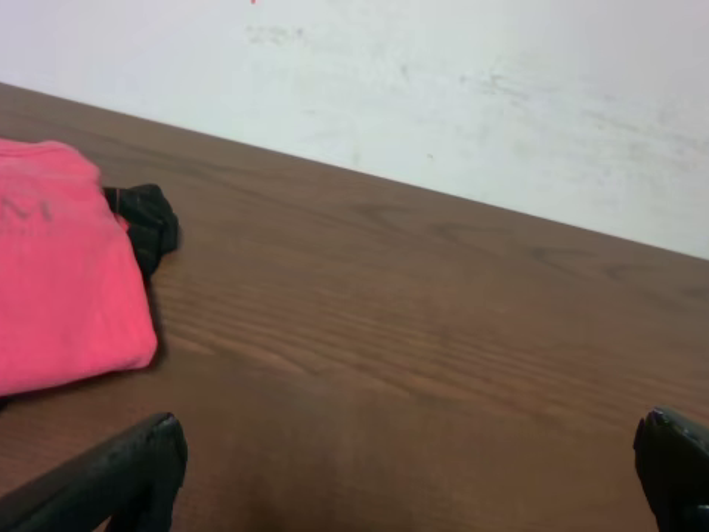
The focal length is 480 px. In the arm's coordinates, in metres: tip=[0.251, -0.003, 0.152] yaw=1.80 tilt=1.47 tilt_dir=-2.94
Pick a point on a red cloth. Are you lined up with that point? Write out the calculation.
Red cloth: pixel (43, 311)
Where the gripper would land if lowered vertically: below the image
Error right in the image ≈ -0.174 m
Error up in the image ≈ 0.143 m
Image right, in the arm's axes = (cos(yaw), sin(yaw)) = (cos(1.80), sin(1.80)) = (-0.227, 0.974)
Image up, in the arm's axes = (-sin(yaw), cos(yaw)) = (-0.974, -0.227)
Move = error right * image right + error up * image up = -0.174 * (-0.227, 0.974) + 0.143 * (-0.974, -0.227) = (-0.100, -0.202) m
New position = tip + move = (0.251, -0.003) + (-0.100, -0.202) = (0.151, -0.205) m
Distance to move = sqrt((-0.100)^2 + (-0.202)^2) = 0.225 m
Lined up (within 0.02 m)? 0.225 >= 0.02, so no
